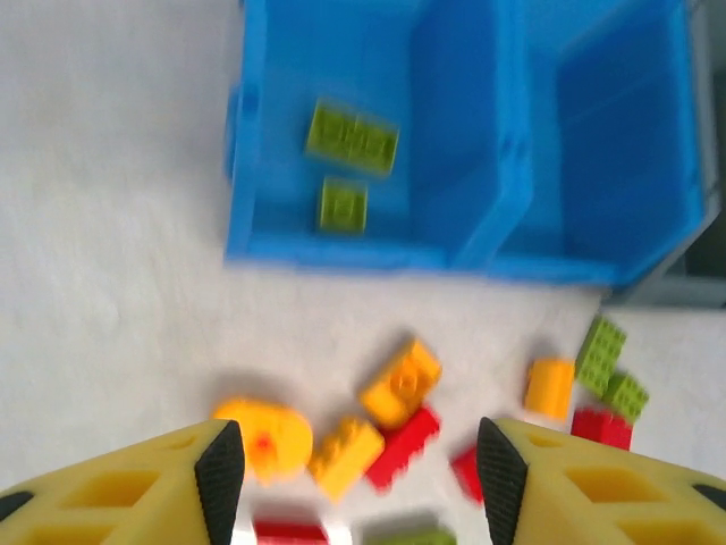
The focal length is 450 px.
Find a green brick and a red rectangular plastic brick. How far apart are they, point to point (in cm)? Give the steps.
Green brick: pixel (344, 201), depth ~ 30.7 cm
Red rectangular plastic brick: pixel (404, 442), depth ~ 29.5 cm
Offset across the image ~ 16.6 cm
Depth offset = 30.7 - 29.5 = 1.2 cm
Straight-line distance = sqrt(offset across the image**2 + depth offset**2) = sqrt(16.6**2 + 1.2**2) = 16.6 cm
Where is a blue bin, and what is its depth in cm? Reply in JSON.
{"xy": [432, 67], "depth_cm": 32.9}
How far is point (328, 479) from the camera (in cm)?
27.6
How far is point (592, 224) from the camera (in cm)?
36.7
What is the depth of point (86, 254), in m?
0.273
